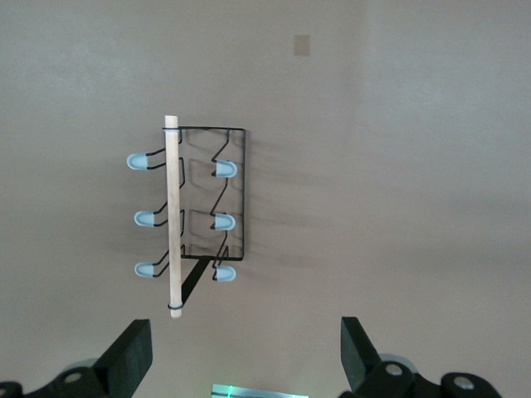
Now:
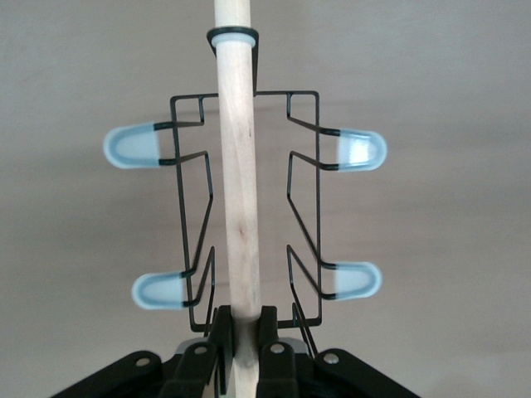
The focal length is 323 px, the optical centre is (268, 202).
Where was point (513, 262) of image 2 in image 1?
[501, 309]
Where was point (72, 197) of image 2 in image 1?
[160, 195]
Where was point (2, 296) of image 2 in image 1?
[87, 263]
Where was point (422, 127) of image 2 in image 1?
[435, 185]
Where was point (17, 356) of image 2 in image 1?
[84, 315]
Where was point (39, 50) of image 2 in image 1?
[166, 90]
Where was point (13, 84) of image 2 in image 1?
[142, 109]
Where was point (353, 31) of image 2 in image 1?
[391, 108]
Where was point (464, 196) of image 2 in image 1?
[463, 245]
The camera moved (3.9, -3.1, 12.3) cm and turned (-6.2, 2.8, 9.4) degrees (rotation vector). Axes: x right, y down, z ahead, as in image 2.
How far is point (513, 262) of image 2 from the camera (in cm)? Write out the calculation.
Same point in image 1: (501, 309)
Lens distortion: small
Corrected for the turn = (501, 309) rotated by (6.2, -2.8, -9.4) degrees = (484, 233)
Disparity in x = 484 - 513 = -29 px
Pixels from centre = 484 - 268 = 216 px
Depth = (focal length · move right - pixels from centre · move ahead) / disparity = (323 · 3.9 - 216 · 12.3) / (-29) = (1259.7 - 2656.8) / (-29) = -1397.1 / (-29) = 48.2 cm
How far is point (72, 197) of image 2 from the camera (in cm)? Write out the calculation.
Same point in image 1: (160, 195)
Lens distortion: small
Corrected for the turn = (160, 195) rotated by (6.2, -2.8, -9.4) degrees = (139, 179)
Disparity in x = 139 - 72 = 67 px
Pixels from centre = 139 - 268 = -129 px
Depth = (focal length · move right - pixels from centre · move ahead) / disparity = (323 · 3.9 - (-129) · 12.3) / 67 = (1259.7 - (-1586.7)) / 67 = 2846.4 / 67 = 42.5 cm
